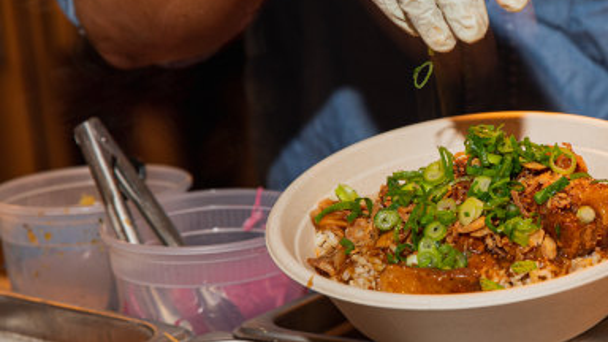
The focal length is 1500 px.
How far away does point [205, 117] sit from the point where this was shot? 114.0 centimetres
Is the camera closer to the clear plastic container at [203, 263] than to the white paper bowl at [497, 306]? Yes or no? no
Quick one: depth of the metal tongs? 92.2 centimetres
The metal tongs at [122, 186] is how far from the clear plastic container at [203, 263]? 7.7 centimetres
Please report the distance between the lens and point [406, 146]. 87.0 centimetres
